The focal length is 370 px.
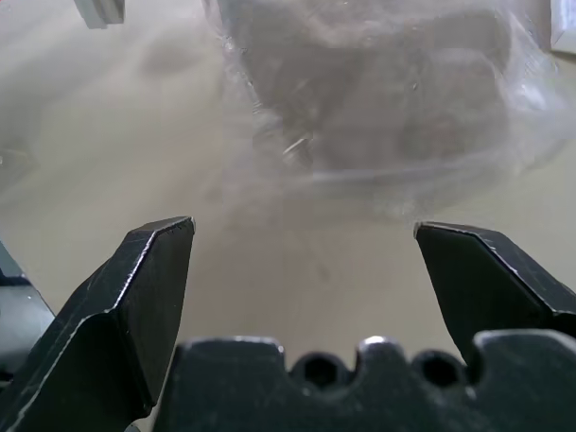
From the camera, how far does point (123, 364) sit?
0.06 metres

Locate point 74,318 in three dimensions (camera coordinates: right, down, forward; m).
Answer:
(-0.032, 0.016, 0.055)

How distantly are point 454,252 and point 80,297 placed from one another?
0.07 m

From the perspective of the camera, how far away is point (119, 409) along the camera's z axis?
0.199 feet

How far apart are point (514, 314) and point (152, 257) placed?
0.07 meters

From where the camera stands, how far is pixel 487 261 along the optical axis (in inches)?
2.84

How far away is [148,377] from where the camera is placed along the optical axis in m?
0.06

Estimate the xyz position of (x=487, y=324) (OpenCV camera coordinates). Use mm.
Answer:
(38, 21, 72)

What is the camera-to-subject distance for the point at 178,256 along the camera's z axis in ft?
0.29

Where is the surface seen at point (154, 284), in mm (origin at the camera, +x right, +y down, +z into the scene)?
(-25, 13, 69)

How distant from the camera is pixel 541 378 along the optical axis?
0.172ft

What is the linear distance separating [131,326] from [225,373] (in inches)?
0.70

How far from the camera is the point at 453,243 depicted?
0.08 metres

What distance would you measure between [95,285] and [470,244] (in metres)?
0.07

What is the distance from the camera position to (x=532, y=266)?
6.8 centimetres

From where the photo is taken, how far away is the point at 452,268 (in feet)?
0.28

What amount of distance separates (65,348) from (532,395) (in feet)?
0.21
